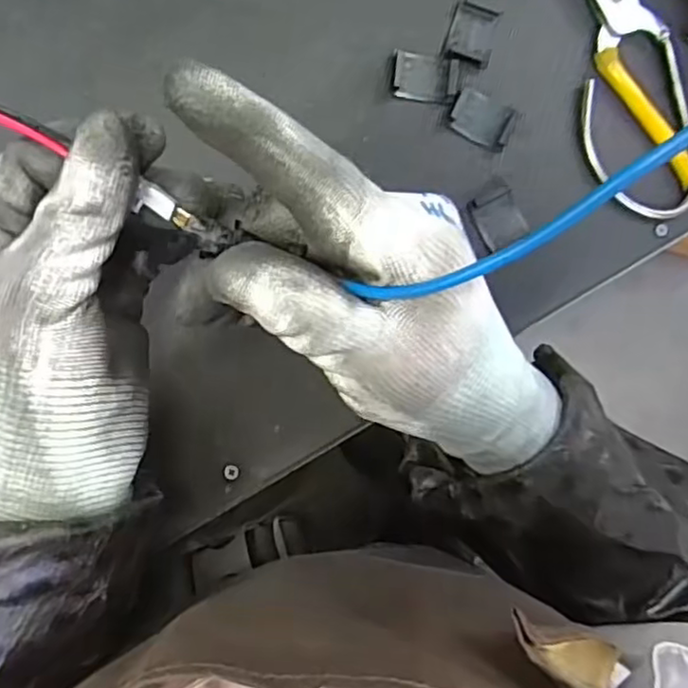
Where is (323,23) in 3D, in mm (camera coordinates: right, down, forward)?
(-12, -179, 369)

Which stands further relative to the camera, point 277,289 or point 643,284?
point 643,284

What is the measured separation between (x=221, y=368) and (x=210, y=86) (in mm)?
195

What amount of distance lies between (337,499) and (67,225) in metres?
0.237

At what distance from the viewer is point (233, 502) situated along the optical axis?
352mm

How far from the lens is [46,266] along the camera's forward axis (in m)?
0.195

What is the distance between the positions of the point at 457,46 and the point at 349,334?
244 millimetres

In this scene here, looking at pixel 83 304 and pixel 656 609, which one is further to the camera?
pixel 656 609

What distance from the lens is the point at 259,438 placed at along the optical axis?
0.355 metres

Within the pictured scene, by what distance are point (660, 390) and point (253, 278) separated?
1.328 meters

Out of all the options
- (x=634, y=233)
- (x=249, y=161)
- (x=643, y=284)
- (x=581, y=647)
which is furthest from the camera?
(x=643, y=284)

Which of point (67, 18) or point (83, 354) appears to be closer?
point (83, 354)

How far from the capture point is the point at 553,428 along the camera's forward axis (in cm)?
25.6

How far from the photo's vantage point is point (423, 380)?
8.53 inches

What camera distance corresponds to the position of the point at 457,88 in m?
0.373

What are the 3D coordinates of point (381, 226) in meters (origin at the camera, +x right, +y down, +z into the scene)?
(0.010, -0.035, 0.198)

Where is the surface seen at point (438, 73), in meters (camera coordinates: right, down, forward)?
(0.050, -0.149, 0.373)

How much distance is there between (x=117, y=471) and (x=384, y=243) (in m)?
0.121

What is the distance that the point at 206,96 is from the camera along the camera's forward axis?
0.585 ft

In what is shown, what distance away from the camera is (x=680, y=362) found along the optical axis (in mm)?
1337

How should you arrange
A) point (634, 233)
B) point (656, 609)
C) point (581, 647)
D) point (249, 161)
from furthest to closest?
point (634, 233), point (656, 609), point (581, 647), point (249, 161)

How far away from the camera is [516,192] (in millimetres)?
380

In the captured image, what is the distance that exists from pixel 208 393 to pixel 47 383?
15.8 cm
